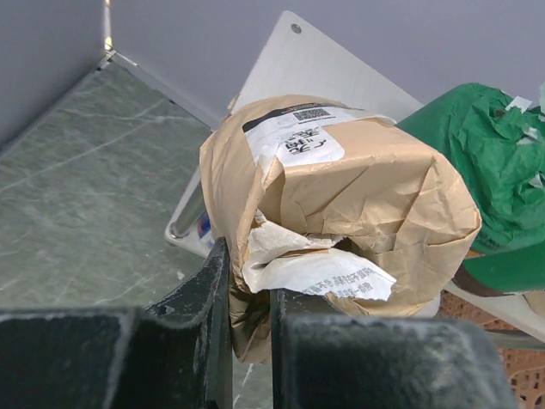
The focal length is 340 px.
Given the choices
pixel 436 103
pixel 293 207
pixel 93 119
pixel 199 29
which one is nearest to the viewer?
pixel 293 207

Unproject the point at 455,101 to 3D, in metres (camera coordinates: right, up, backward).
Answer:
(0.114, 0.064, -0.210)

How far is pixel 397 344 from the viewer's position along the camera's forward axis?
0.041 m

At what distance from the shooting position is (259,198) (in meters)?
0.101

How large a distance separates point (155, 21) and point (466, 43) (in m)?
0.464

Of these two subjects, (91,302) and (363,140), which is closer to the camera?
(363,140)

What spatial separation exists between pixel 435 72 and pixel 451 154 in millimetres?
291

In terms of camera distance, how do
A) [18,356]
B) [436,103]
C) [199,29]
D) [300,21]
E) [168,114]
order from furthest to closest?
[168,114] → [199,29] → [300,21] → [436,103] → [18,356]

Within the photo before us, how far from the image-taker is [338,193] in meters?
0.107

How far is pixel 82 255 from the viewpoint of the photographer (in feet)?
1.672

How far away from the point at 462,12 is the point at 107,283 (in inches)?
23.05

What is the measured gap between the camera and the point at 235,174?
0.115 m

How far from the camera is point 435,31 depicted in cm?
39.0

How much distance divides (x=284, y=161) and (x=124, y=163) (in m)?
0.546

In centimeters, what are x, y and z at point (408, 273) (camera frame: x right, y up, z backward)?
(5.0, -2.6, -12.4)

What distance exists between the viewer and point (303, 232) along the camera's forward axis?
0.113 metres

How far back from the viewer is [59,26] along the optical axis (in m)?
0.488

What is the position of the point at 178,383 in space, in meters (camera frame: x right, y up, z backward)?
(-0.014, -0.026, -0.049)

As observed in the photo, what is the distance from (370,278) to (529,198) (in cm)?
12.1

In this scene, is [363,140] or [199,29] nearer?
[363,140]

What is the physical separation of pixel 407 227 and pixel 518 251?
204 mm

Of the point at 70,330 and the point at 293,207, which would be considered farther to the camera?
the point at 293,207

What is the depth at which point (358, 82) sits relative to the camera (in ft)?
1.182
